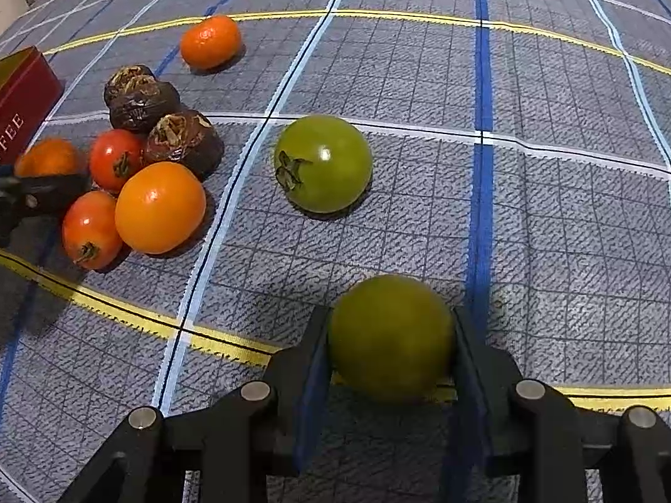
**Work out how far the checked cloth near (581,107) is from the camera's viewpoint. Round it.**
Close to 18 cm.

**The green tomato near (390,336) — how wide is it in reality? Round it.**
About 3 cm across.

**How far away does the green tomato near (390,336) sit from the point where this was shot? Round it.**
9 cm from the camera.

